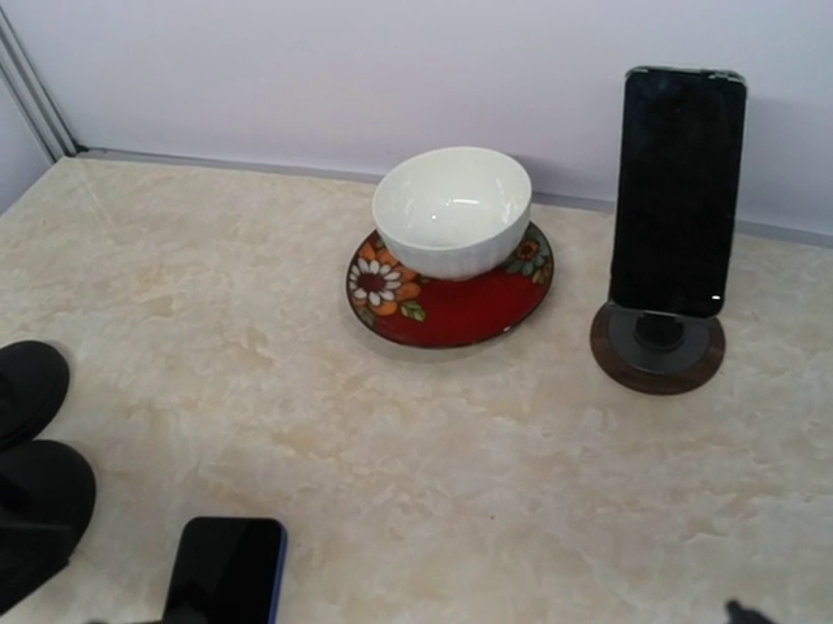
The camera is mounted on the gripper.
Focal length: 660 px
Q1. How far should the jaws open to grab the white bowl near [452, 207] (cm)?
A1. Somewhere near 11.3 centimetres.

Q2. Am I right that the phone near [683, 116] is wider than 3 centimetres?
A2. yep

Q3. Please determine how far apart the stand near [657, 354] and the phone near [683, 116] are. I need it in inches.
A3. Best guess: 6.5 inches.

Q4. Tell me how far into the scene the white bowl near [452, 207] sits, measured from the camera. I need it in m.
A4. Approximately 0.520 metres.

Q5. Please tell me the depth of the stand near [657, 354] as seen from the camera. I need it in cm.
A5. Roughly 43.3 centimetres.

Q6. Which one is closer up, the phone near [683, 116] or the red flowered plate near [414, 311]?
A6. I'd say the phone.

